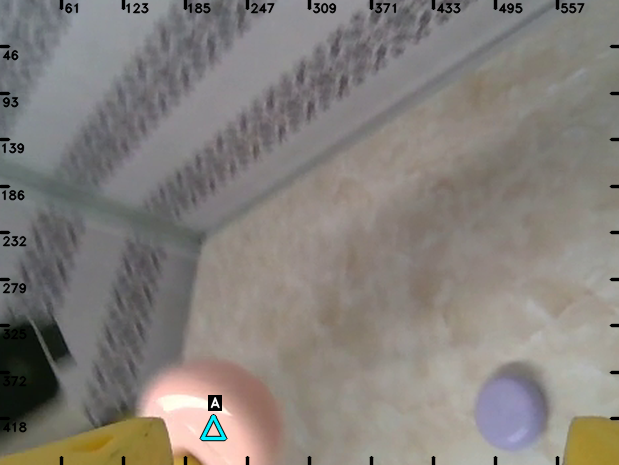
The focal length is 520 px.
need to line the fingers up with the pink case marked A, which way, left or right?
left
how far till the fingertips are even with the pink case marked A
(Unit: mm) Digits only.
52
